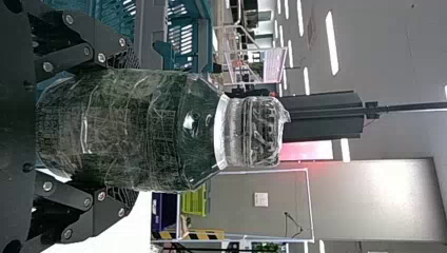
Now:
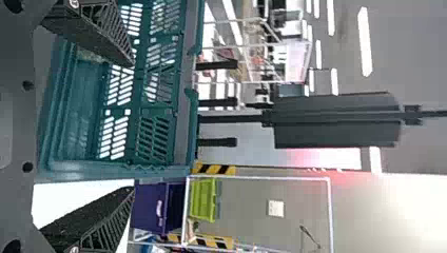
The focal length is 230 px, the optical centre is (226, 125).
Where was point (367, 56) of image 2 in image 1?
[334, 56]
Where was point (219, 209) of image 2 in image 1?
[210, 203]
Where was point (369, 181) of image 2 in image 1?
[341, 169]
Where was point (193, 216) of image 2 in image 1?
[186, 212]
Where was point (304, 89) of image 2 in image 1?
[278, 87]
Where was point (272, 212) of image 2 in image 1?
[258, 203]
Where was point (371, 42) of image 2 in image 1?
[337, 43]
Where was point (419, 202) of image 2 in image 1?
[381, 184]
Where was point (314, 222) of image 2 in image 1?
[296, 209]
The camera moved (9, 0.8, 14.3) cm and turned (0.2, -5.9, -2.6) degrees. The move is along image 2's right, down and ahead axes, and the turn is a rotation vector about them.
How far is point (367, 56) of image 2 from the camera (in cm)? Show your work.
In image 1: (334, 56)
Lens distortion: small
Without the rotation = (334, 56) rotated by (-0.2, 5.9, 2.6) degrees = (368, 59)
Parallax in y = 59 - 56 = 3 px, too small to triangulate
Depth by eye ≈ 378.9 cm
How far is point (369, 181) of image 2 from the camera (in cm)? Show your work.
In image 1: (341, 169)
Lens distortion: small
Without the rotation = (341, 169) rotated by (-0.2, 5.9, 2.6) degrees = (370, 179)
Parallax in y = 179 - 181 = -2 px, too small to triangulate
Depth by eye ≈ 186.2 cm
